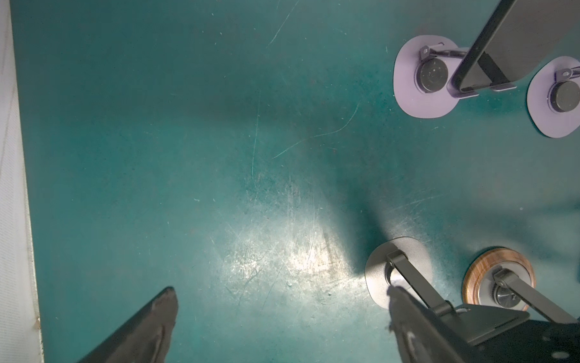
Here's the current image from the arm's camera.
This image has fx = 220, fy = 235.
The real-world distance between point (163, 55) and point (519, 7) is approximately twenty-eight centimetres.
Point (216, 178) appears at a camera distance of twenty-three centimetres.
From the viewpoint of this photo, point (114, 270) is twenty-two centimetres away.
Along the camera's viewing axis, point (519, 7) is fourteen centimetres out.
The z-distance from the camera to point (338, 345) is twenty-six centimetres.
Point (216, 308) lies at roughly twenty-four centimetres from the camera.
The vector from point (338, 345) to point (216, 308) has a length of fifteen centimetres.
Looking through the camera, point (351, 60) is about twenty-three centimetres away.
